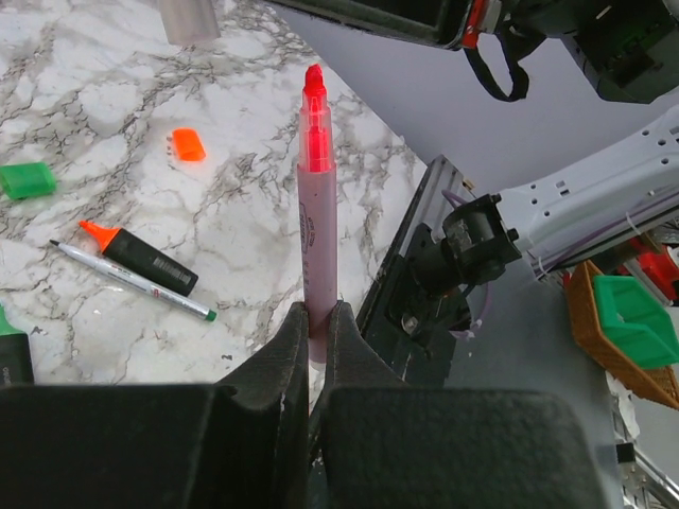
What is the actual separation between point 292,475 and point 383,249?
491mm

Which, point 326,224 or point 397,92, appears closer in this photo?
point 326,224

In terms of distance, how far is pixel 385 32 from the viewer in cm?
12.5

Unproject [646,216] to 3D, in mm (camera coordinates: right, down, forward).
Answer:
(505, -71, 684)

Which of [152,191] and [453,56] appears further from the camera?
[453,56]

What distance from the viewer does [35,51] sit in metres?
0.38

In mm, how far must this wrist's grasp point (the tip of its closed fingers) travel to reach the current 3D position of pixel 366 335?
325

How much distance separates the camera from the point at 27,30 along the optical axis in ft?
1.25

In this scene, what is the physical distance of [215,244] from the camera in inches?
15.80

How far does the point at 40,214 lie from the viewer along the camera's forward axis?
1.038 ft

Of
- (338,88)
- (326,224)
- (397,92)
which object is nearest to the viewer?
(326,224)

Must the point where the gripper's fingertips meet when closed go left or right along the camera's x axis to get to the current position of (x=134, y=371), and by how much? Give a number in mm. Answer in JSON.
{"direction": "left", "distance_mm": 148}

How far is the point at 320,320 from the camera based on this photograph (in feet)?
0.46

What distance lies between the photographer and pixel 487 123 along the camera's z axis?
720 millimetres

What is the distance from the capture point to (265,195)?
0.47 m

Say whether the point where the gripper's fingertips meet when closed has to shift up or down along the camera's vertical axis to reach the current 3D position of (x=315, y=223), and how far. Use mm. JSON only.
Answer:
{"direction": "up", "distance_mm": 30}

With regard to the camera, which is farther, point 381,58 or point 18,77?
point 381,58

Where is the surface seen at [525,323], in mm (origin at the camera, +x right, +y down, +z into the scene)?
(307, 108, 695)

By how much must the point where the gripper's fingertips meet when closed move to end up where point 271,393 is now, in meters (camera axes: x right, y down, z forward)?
(-0.006, 0.005, -0.076)

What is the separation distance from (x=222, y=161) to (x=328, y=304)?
1.189 feet

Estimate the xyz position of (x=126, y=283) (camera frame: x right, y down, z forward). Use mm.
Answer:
(-172, 19, 330)

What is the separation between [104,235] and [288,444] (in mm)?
317

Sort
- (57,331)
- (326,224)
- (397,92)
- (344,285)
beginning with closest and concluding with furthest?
1. (326,224)
2. (57,331)
3. (344,285)
4. (397,92)

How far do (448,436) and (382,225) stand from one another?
1.821 feet

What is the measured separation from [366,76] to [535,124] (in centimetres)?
30.0

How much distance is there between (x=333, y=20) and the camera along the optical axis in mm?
120

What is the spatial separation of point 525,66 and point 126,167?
1.945 ft
